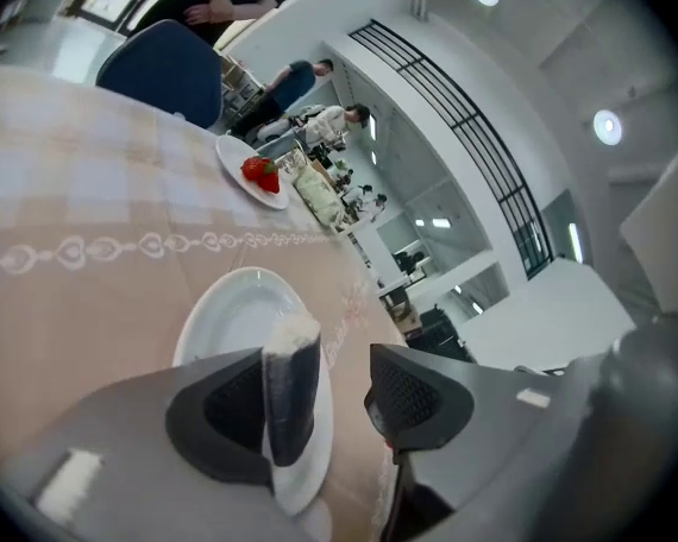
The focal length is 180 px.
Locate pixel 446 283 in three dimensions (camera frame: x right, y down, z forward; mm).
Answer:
(1789, 222, 2774)

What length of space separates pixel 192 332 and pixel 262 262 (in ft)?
0.351

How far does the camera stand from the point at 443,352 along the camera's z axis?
5.994 ft

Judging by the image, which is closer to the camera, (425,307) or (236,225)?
(236,225)

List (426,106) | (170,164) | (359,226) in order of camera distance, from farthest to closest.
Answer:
(426,106), (359,226), (170,164)

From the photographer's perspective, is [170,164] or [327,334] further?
[327,334]

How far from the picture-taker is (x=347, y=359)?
22.2 centimetres

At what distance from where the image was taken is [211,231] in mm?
130

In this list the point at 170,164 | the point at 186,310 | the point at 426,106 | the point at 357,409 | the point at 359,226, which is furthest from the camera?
the point at 426,106

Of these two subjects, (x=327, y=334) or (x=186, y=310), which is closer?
(x=186, y=310)

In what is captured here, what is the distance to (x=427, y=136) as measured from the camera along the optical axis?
2.324 meters

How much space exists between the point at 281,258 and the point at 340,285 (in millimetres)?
154

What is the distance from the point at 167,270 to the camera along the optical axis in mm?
84

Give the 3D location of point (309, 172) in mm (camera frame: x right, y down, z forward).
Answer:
(-69, -238, 395)

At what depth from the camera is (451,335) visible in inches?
78.03

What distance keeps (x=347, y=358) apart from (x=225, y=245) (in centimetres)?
19.4

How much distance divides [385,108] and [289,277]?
13.780ft

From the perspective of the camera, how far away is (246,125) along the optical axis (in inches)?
66.33

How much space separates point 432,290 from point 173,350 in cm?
322.6

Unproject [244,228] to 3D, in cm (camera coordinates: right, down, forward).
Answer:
(-10.1, -4.5, 17.3)

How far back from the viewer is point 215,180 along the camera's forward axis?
16.1 cm

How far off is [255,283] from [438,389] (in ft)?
0.443

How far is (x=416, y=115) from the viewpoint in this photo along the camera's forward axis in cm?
225.9
